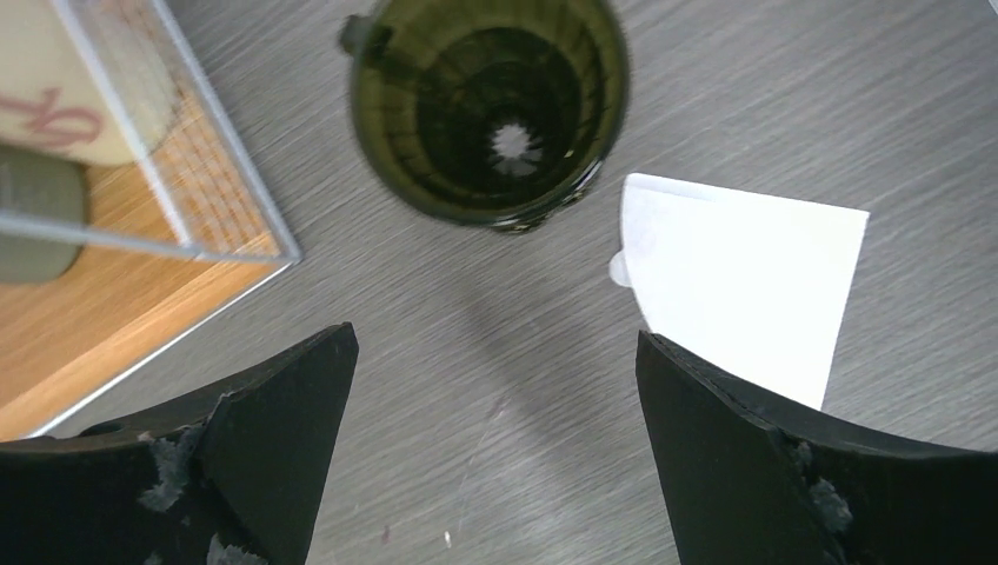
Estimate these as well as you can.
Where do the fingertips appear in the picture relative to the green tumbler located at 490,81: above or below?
Below.
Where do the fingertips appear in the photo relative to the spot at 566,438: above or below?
Above.
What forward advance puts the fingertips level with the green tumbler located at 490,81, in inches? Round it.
About 6in.
